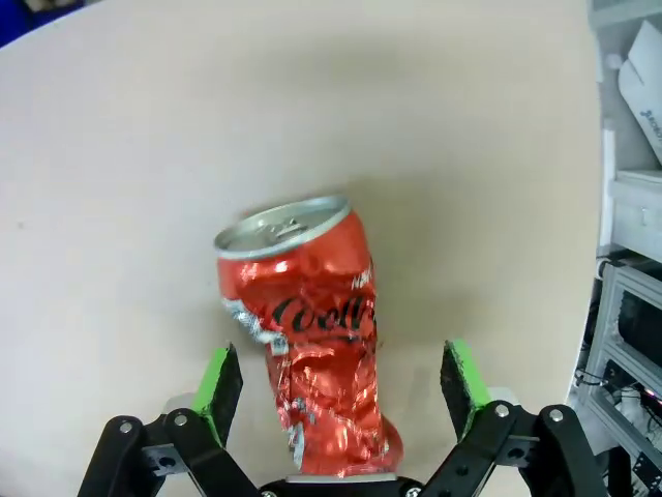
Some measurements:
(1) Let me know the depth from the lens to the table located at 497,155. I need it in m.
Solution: 0.150 meters
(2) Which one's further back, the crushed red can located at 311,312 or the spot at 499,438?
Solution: the crushed red can located at 311,312
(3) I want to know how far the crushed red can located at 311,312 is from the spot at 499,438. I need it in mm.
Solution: 66 millimeters
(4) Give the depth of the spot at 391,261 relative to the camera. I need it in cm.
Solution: 16.0 centimeters
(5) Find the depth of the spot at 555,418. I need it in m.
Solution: 0.081 meters
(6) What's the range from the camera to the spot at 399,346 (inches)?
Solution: 6.8 inches
